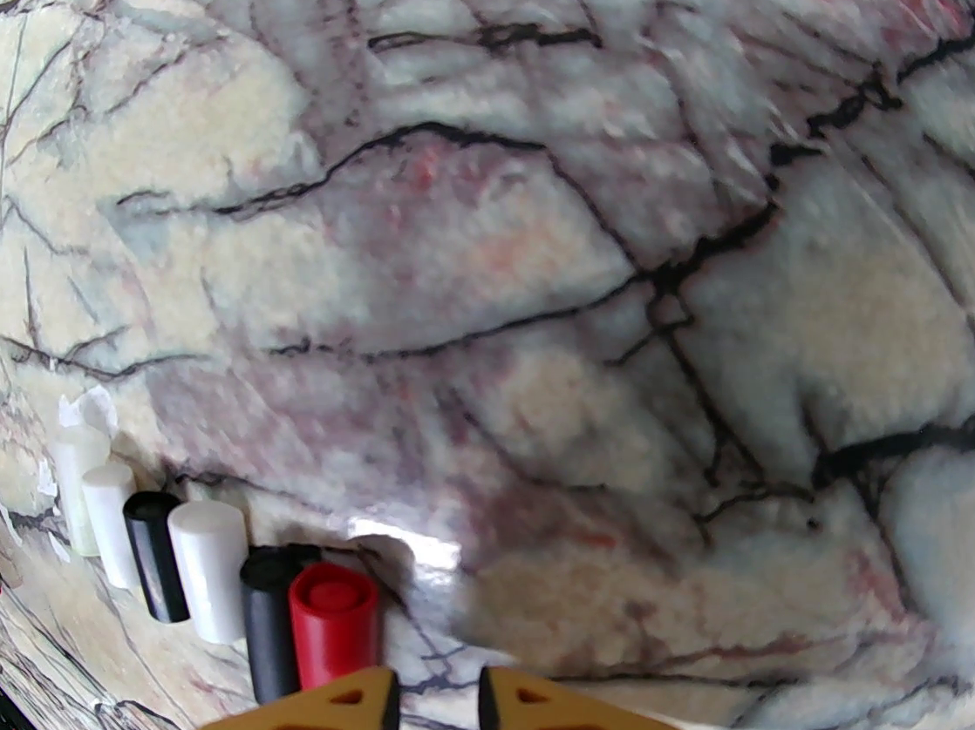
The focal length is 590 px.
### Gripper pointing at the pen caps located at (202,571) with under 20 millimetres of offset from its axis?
no

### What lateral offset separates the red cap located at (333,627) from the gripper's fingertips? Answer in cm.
2.2 centimetres left

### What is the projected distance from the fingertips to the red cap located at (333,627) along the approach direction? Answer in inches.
0.2 inches

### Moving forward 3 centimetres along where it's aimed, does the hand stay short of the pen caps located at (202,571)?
no

